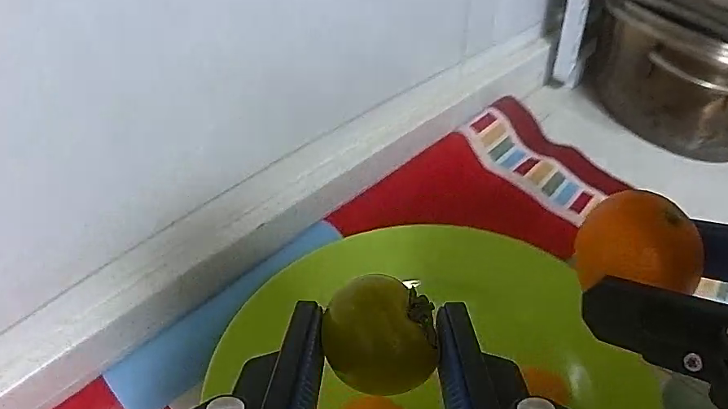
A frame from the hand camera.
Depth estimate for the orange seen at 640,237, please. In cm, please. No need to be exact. 12 cm
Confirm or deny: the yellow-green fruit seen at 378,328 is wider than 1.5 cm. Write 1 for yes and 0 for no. 1
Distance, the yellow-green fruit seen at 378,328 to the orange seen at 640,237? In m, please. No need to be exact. 0.07 m
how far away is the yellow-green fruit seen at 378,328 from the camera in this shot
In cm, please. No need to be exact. 10 cm
